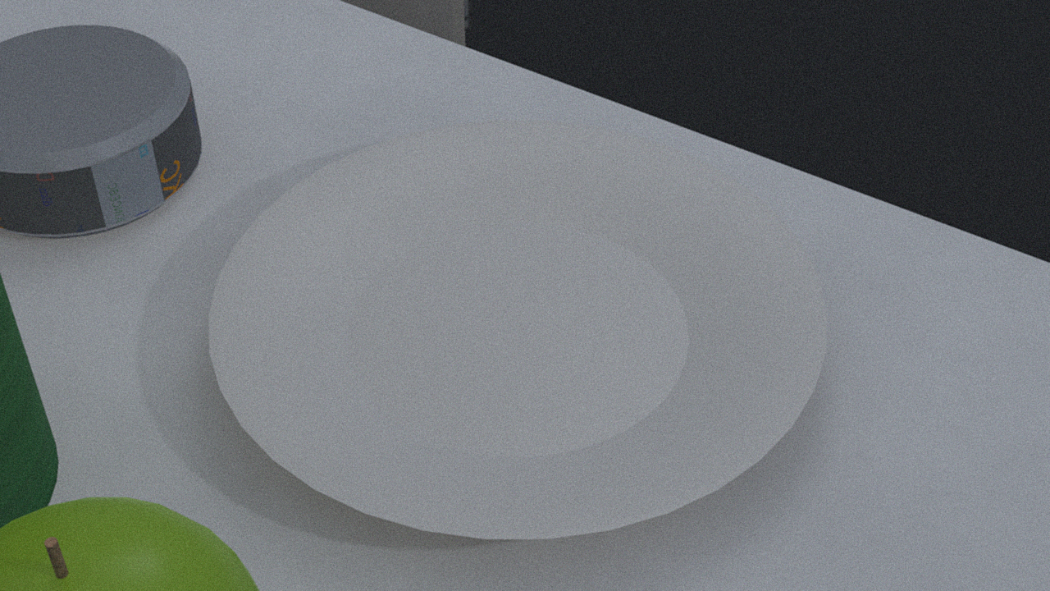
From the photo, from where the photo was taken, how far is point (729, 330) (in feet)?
1.42

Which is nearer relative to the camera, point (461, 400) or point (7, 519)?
point (7, 519)

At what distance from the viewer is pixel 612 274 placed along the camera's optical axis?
0.46m

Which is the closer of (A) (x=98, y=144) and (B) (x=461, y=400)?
(B) (x=461, y=400)

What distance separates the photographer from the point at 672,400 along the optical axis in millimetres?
417

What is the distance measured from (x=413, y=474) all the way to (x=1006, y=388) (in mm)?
178

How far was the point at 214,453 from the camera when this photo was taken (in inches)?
16.10

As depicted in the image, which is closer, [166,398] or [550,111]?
[166,398]

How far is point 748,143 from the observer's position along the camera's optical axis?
1663mm

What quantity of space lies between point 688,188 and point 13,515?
0.23 metres

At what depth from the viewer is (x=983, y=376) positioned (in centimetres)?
43.1

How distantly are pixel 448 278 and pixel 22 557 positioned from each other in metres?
0.19

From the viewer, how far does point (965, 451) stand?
1.342 feet

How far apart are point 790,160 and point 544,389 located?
1265 mm

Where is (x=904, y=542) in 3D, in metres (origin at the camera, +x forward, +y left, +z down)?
(0.385, -0.101, 0.066)

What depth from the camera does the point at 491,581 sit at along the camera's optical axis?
37.6cm

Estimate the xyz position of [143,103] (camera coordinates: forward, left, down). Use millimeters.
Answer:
(477, 126, -63)

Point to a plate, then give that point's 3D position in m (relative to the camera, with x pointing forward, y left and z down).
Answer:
(518, 329), at (0.441, 0.002, 0.010)
